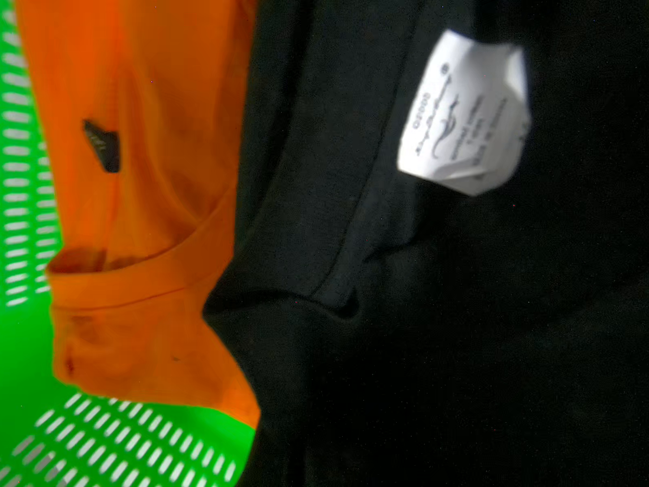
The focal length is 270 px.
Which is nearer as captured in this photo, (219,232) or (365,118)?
(365,118)

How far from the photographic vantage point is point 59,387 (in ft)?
0.471

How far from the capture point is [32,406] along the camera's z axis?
133 millimetres

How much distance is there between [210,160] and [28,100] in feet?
0.268

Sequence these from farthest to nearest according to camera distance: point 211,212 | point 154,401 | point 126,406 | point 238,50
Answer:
point 126,406 > point 154,401 > point 211,212 > point 238,50

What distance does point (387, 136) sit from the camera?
6.7 centimetres

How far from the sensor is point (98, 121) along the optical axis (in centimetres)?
10.0

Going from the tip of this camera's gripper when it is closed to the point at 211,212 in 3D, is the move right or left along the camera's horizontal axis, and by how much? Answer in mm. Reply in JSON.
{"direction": "left", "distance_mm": 36}

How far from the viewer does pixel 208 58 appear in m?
0.086

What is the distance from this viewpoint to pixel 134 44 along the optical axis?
8.6 centimetres

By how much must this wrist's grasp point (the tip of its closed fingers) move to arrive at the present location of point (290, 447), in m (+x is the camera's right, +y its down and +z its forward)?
(0.001, -0.002, -0.028)

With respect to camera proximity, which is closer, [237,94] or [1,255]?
[237,94]

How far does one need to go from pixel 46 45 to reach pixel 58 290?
9.4 centimetres

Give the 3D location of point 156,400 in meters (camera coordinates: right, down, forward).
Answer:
(-0.083, 0.072, 0.127)

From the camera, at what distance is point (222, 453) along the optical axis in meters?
0.171

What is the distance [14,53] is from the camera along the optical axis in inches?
3.49

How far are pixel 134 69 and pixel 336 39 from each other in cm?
7.8

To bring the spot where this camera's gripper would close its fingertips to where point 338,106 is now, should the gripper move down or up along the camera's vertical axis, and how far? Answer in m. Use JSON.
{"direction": "up", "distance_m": 0.079}

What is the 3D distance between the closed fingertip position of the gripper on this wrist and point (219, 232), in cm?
6.4

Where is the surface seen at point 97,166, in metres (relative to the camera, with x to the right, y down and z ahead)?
(-0.097, -0.031, 0.106)

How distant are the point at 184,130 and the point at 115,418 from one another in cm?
16.6

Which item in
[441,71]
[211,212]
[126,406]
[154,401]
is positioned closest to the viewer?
[441,71]

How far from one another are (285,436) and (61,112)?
0.138 m

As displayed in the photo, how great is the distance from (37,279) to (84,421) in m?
0.080

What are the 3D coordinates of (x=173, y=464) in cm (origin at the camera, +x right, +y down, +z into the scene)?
(-9.1, 12.4, 15.7)

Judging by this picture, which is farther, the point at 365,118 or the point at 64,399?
the point at 64,399

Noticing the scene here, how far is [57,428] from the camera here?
0.136m
